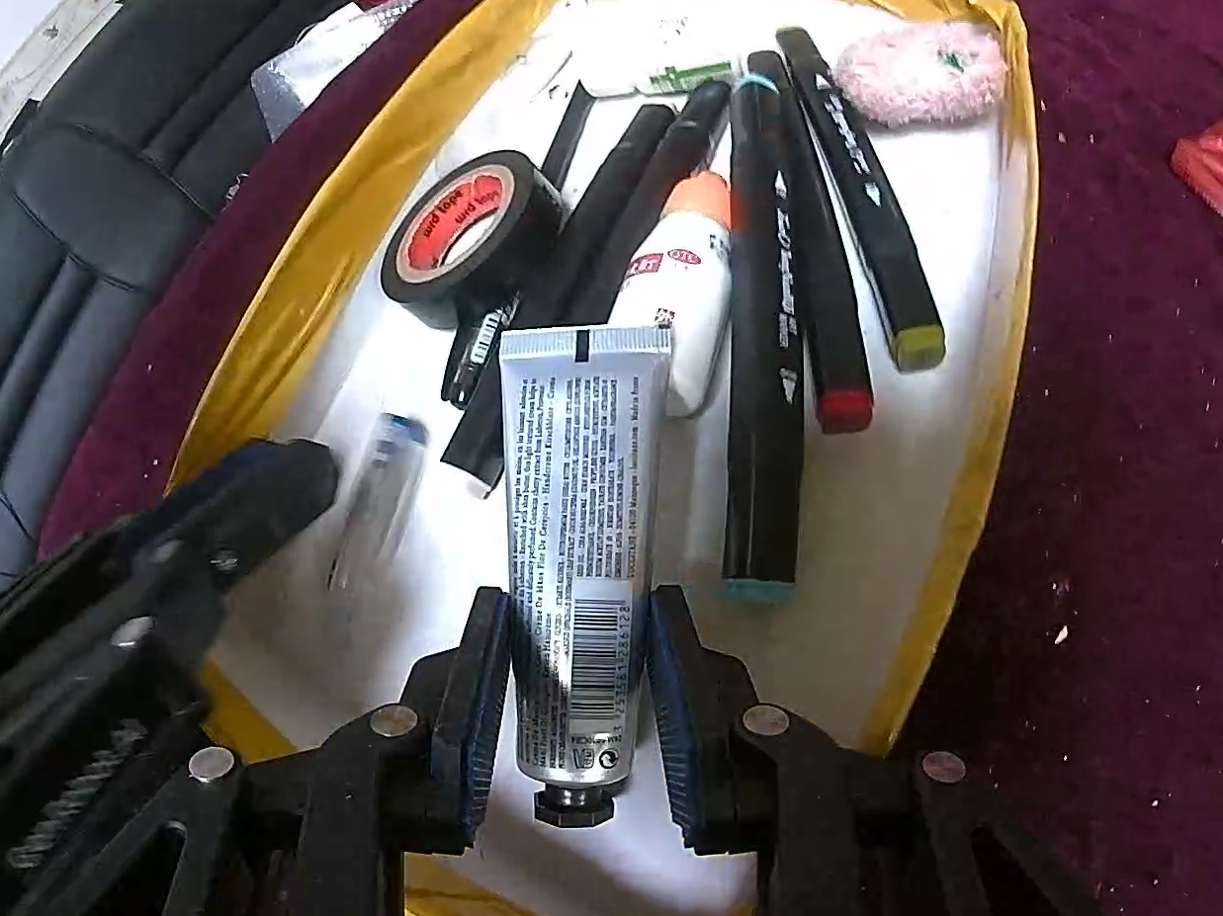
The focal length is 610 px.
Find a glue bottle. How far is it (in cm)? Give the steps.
Location: (678, 273)
Endpoints: (625, 275), (727, 304)
Apparent size = sqrt((727 - 625)^2 + (304 - 275)^2) = 106 px
Physical size ≈ 2.5 cm
Distance from the camera = focal length * physical size / apparent size = 610 * 2.5 / 106 = 14.4 cm
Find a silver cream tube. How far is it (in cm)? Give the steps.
Location: (579, 393)
Endpoints: (510, 576), (649, 576)
Apparent size = 649 - 510 = 139 px
Physical size ≈ 2.6 cm
Distance from the camera = focal length * physical size / apparent size = 610 * 2.6 / 139 = 11.4 cm
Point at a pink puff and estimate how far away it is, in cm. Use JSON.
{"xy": [937, 72], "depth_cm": 12.3}
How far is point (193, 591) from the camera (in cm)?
9.3
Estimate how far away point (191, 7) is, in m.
0.71
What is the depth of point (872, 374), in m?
0.13
